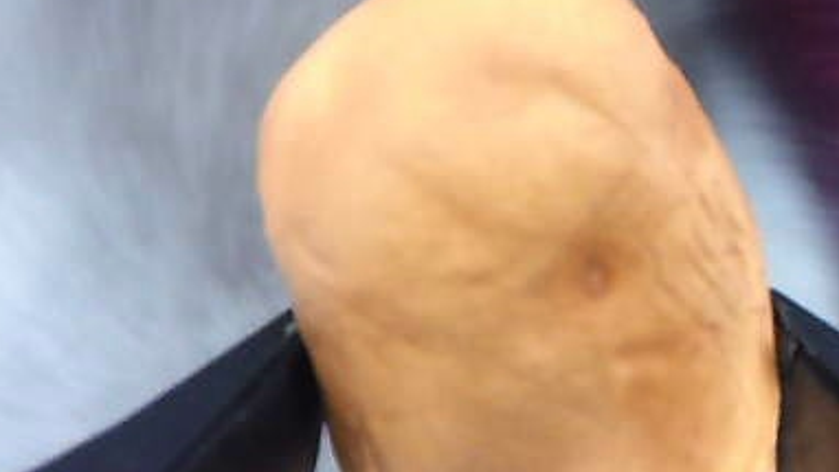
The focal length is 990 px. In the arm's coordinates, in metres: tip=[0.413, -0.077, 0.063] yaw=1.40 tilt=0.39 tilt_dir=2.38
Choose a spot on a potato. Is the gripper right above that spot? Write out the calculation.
Potato: pixel (528, 299)
Where the gripper would land: (543, 325)
Offset right in the picture ≈ -0.009 m
Offset up in the picture ≈ 0.010 m
Picture right, in the arm's axes = (cos(yaw), sin(yaw)) = (cos(1.40), sin(1.40)) = (0.170, 0.985)
Picture up, in the arm's axes = (-sin(yaw), cos(yaw)) = (-0.985, 0.170)
Move = offset right × picture right + offset up × picture up = -0.009 × (0.170, 0.985) + 0.010 × (-0.985, 0.170) = (-0.011, -0.007) m
Goal = tip + move = (0.413, -0.077) + (-0.011, -0.007) = (0.402, -0.084) m
Distance to move = √((-0.011)² + (-0.007)²) = 0.013 m
Lined up (within 0.02 m)? 0.013 < 0.02, so yes
